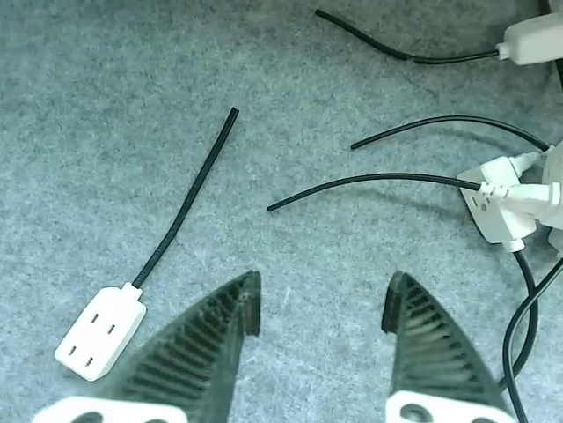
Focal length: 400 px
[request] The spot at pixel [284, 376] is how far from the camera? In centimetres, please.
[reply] ~24.9 centimetres
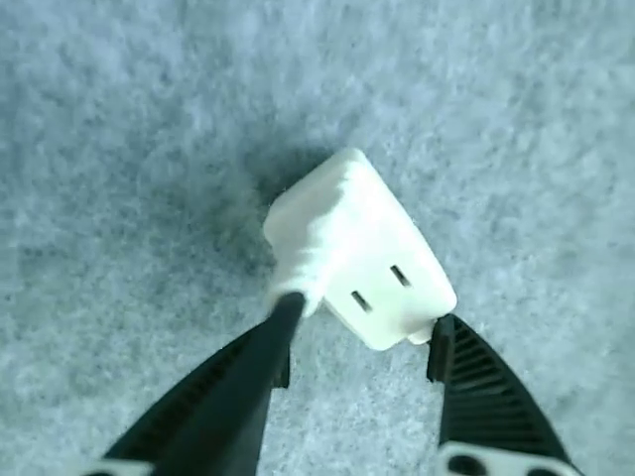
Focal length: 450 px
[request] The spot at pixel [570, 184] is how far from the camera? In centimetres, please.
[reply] ~13.9 centimetres
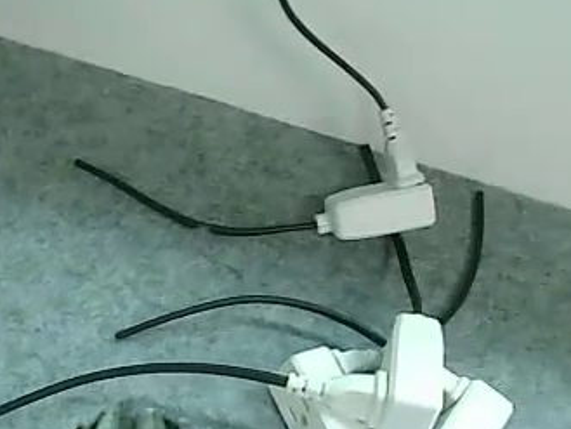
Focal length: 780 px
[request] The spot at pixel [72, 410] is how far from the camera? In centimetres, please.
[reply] ~31.8 centimetres
